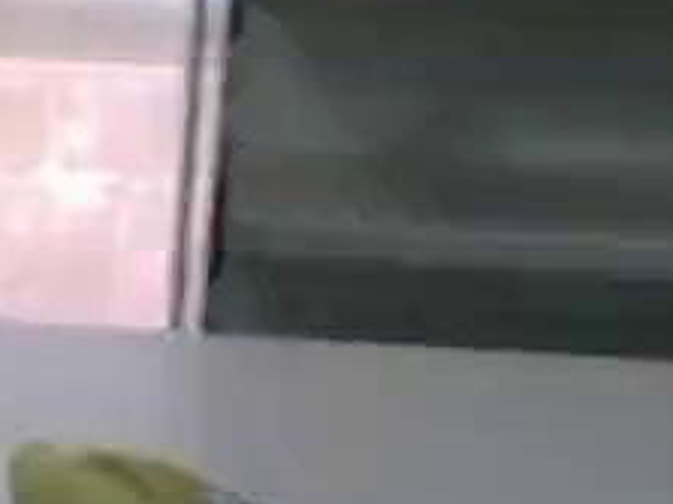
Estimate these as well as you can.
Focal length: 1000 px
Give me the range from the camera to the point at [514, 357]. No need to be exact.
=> around 65 centimeters
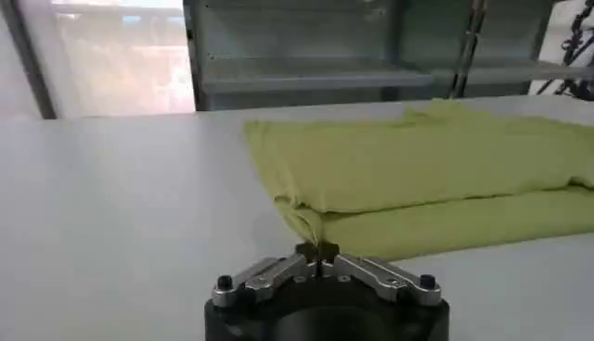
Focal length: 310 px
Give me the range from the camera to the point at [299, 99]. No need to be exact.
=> around 145 centimeters
